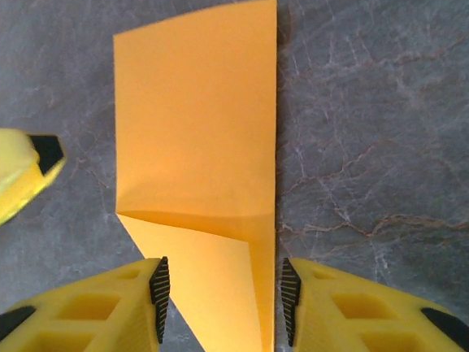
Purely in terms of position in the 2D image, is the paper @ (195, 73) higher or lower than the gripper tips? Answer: Higher.
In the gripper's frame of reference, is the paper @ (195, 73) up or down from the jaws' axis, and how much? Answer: 42 mm up.
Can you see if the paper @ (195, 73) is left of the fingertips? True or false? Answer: True.
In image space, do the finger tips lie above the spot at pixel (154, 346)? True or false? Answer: True.
